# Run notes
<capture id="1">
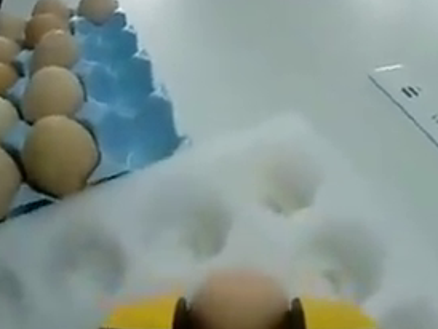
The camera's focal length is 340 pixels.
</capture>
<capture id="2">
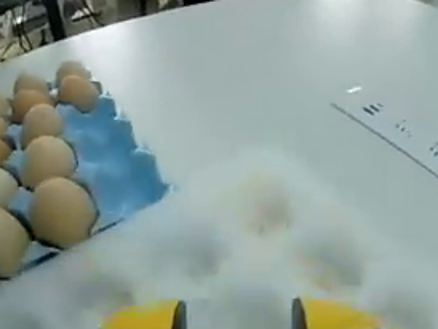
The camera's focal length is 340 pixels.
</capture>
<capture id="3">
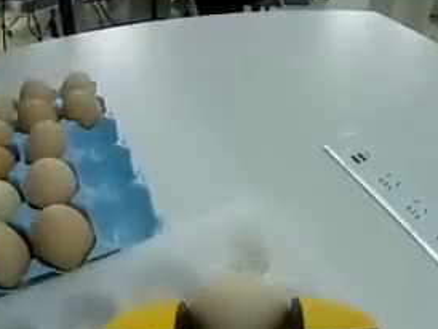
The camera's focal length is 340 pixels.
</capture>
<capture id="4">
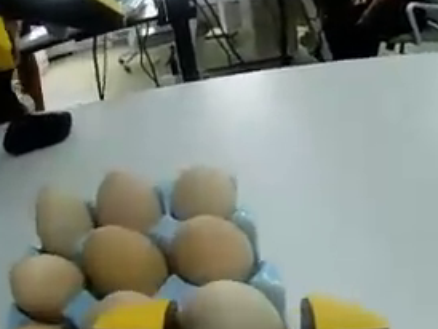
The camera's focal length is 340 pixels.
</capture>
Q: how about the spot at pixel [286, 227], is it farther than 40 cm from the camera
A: No
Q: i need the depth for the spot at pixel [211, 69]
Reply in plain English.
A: The range from the camera to the spot at pixel [211, 69] is 248.5 cm.
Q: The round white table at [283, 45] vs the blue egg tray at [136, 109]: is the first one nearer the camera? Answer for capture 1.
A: No
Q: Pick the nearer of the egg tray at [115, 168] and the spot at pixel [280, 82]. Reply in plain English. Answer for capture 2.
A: Between the egg tray at [115, 168] and the spot at pixel [280, 82], the lens is nearest to the egg tray at [115, 168].
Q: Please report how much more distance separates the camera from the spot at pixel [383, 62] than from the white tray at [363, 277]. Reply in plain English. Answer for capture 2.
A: The difference in camera distance, the spot at pixel [383, 62] minus the white tray at [363, 277], is 24.7 cm.
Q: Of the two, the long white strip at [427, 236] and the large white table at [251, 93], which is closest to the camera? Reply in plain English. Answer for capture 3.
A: Looking at the long white strip at [427, 236] and the large white table at [251, 93], what sits nearer the lens is the long white strip.
